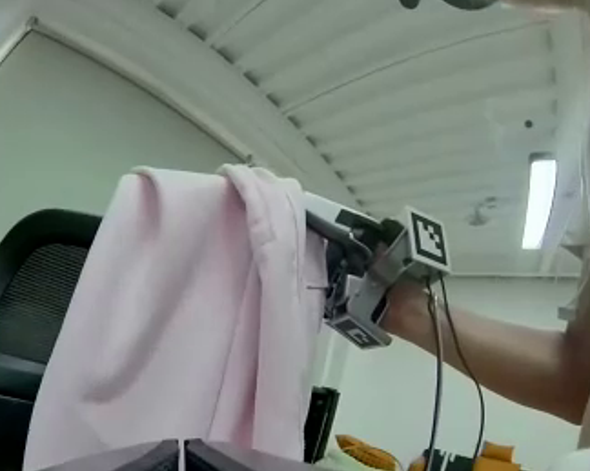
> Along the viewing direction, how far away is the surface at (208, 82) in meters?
1.73
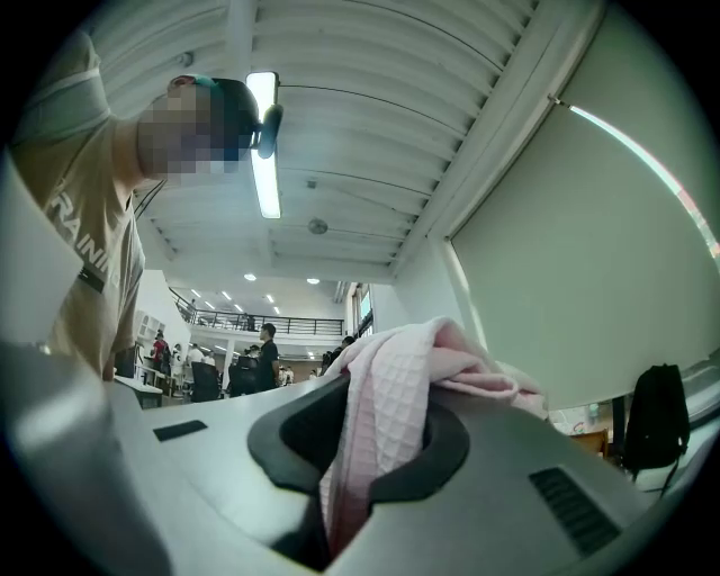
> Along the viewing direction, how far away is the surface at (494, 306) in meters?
1.24
